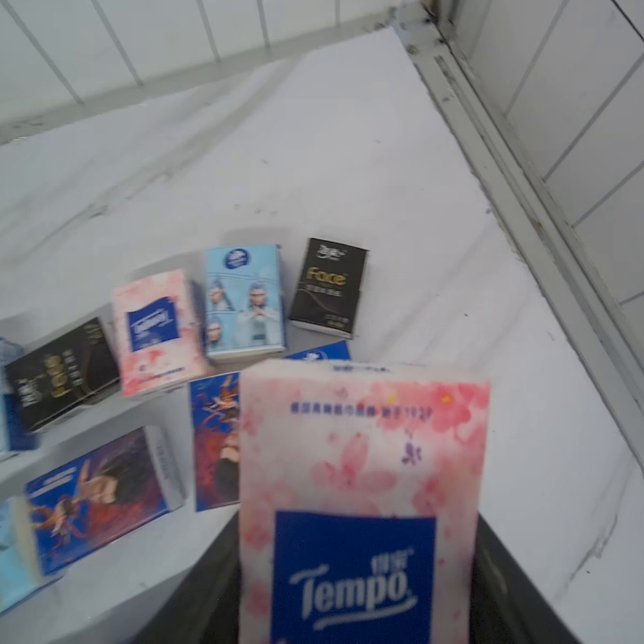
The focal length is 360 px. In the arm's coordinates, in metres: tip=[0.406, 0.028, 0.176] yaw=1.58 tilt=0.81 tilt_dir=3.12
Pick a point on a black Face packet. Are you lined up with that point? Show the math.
Black Face packet: at (326, 300)
Spot straight below the gripper: (360, 526)
Error right in the image ≈ -0.020 m
Error up in the image ≈ 0.115 m
Image right, in the arm's axes = (cos(yaw), sin(yaw)) = (cos(1.58), sin(1.58)) = (-0.009, 1.000)
Image up, in the arm's axes = (-sin(yaw), cos(yaw)) = (-1.000, -0.009)
Move = error right · image right + error up · image up = -0.020 · (-0.009, 1.000) + 0.115 · (-1.000, -0.009) = (-0.115, -0.021) m
Goal = tip + move = (0.406, 0.028) + (-0.115, -0.021) = (0.291, 0.007) m
Distance to move = √((-0.115)² + (-0.021)²) = 0.117 m
Lined up (within 0.02 m)? 0.117 ≥ 0.02, so no
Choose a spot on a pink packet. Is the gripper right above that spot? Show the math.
Pink packet: at (362, 439)
Spot straight below the gripper: (360, 526)
Error right in the image ≈ -0.001 m
Error up in the image ≈ 0.018 m
Image right, in the arm's axes = (cos(yaw), sin(yaw)) = (cos(1.58), sin(1.58)) = (-0.009, 1.000)
Image up, in the arm's axes = (-sin(yaw), cos(yaw)) = (-1.000, -0.009)
Move = error right · image right + error up · image up = -0.001 · (-0.009, 1.000) + 0.018 · (-1.000, -0.009) = (-0.018, -0.001) m
Goal = tip + move = (0.406, 0.028) + (-0.018, -0.001) = (0.388, 0.027) m
Distance to move = √((-0.018)² + (-0.001)²) = 0.018 m
Lined up (within 0.02 m)? 0.018 < 0.02, so yes
